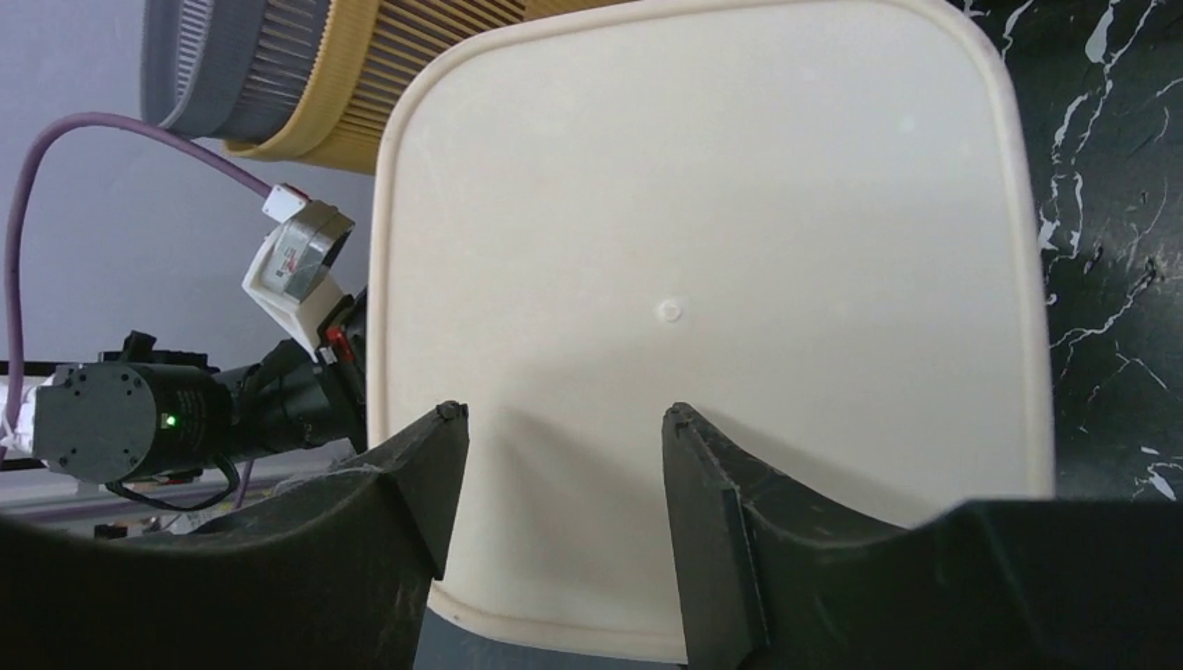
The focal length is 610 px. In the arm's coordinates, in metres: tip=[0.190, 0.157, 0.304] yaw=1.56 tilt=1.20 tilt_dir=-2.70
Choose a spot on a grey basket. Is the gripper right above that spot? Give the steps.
Grey basket: at (228, 55)
Spot straight below the gripper: (588, 412)
Offset right in the image ≈ -0.169 m
Offset up in the image ≈ 0.155 m
Image right, in the arm's axes = (cos(yaw), sin(yaw)) = (cos(1.56), sin(1.56)) = (0.011, 1.000)
Image up, in the arm's axes = (-sin(yaw), cos(yaw)) = (-1.000, 0.011)
Move = offset right × image right + offset up × image up = -0.169 × (0.011, 1.000) + 0.155 × (-1.000, 0.011) = (-0.157, -0.167) m
New position = tip + move = (0.190, 0.157) + (-0.157, -0.167) = (0.033, -0.010) m
Distance to move = √((-0.157)² + (-0.167)²) = 0.229 m
Lined up (within 0.02 m)? 0.229 ≥ 0.02, so no
